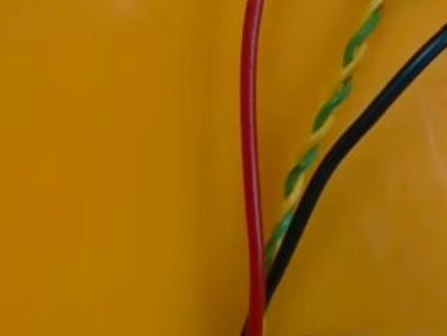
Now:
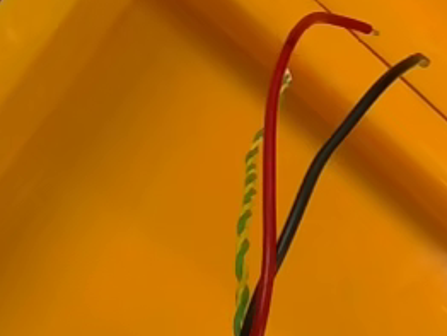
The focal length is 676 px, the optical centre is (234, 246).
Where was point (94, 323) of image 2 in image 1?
out of view
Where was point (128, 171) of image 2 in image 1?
out of view
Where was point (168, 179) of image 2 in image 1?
out of view
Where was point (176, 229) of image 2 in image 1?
out of view
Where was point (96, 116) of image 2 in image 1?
out of view
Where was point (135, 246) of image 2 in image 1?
out of view
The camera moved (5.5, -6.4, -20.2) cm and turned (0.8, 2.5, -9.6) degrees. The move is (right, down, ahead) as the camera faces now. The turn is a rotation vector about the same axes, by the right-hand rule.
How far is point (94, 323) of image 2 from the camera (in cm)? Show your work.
Same point in image 1: out of view, so can't triangulate
Depth by eye ≈ 27.9 cm
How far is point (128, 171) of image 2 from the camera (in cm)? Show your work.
Same point in image 1: out of view, so can't triangulate
Depth by eye ≈ 26.4 cm
